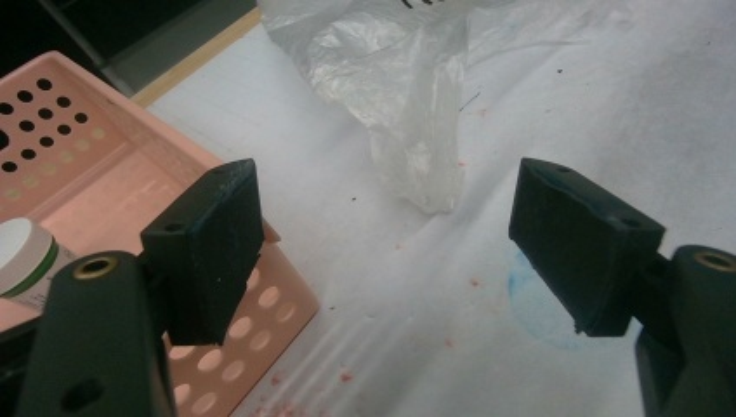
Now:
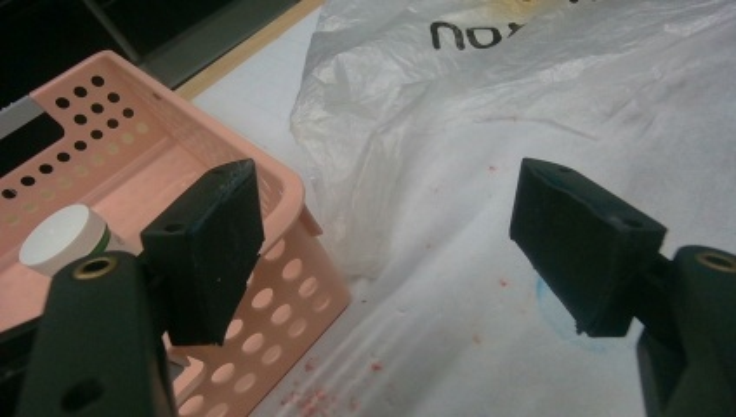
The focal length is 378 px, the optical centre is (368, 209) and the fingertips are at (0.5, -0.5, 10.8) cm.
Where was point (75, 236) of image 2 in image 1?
[16, 252]
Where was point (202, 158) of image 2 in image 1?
[162, 165]
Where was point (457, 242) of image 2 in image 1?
[427, 241]
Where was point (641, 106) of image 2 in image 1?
[605, 91]
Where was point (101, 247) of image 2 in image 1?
[48, 263]
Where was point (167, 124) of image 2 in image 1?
[125, 129]
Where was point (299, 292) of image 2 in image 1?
[259, 303]
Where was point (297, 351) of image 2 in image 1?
[262, 365]
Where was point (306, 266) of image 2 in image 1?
[265, 276]
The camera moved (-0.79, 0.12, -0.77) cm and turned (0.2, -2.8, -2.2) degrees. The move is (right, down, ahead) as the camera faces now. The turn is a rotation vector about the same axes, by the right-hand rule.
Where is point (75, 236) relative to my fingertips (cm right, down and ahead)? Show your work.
In image 1: (16, 252)
Lens distortion: small
With the camera's turn undone = (16, 252) rotated by (-0.2, 2.8, 2.2) degrees = (48, 239)
Parallax in x = 48 - 75 = -27 px
Pixels from centre = 48 - 368 = -320 px
Depth = (focal length * move right - pixels from centre * move ahead) / parallax = (378 * (-0.79) - (-320) * (-0.77)) / (-27) = (-298.62 - 246.4) / (-27) = -545.02 / (-27) = 20.2 cm
Right of the camera: about -15.8 cm
Down from the camera: about 1.5 cm
Offset = (right, down, depth) - fingertips = (-15.8, 1.5, 20.2) - (0.5, -0.5, 10.8) = (-16.3, 2.0, 9.4) cm
Would closing now pinch that exact spot? no
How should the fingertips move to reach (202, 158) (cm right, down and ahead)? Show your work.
In image 1: (162, 165)
Lens distortion: small
With the camera's turn undone = (162, 165) rotated by (-0.2, 2.8, 2.2) degrees = (187, 160)
Parallax in x = 187 - 202 = -15 px
Pixels from centre = 187 - 368 = -181 px
Depth = (focal length * move right - pixels from centre * move ahead) / parallax = (378 * (-0.79) - (-181) * (-0.77)) / (-15) = (-298.62 - 139.37) / (-15) = -437.99 / (-15) = 29.2 cm
Right of the camera = (x - centre x) * depth / focal length = (202 - 368) * 29.2 / 378 = -12.8 cm
Down from the camera = (y - centre y) * depth / focal length = (158 - 209) * 29.2 / 378 = -3.9 cm
Offset = (right, down, depth) - fingertips = (-12.8, -3.9, 29.2) - (0.5, -0.5, 10.8) = (-13.3, -3.4, 18.4) cm
Would closing now pinch that exact spot? no
